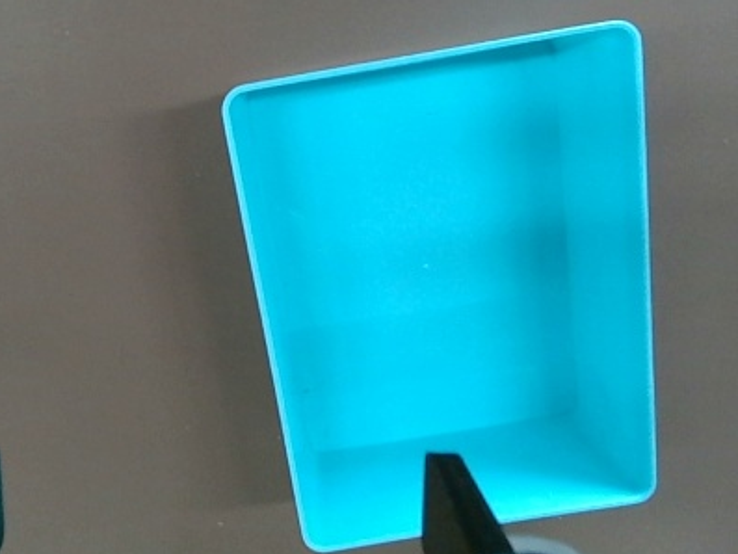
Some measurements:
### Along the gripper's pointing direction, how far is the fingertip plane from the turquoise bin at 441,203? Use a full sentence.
Depth-wise, along the approach, the turquoise bin at 441,203 lies in front of the fingers by 0.370 m.

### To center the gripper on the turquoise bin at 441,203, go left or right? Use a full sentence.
To line up with the turquoise bin at 441,203, the gripper must shift right.

